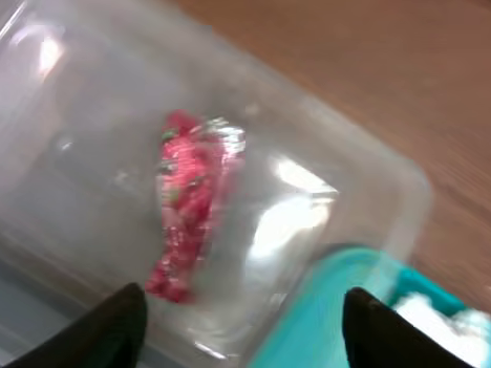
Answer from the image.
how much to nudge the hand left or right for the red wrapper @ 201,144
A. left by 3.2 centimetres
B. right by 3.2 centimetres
A
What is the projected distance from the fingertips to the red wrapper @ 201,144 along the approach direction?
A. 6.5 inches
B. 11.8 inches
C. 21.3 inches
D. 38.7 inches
A
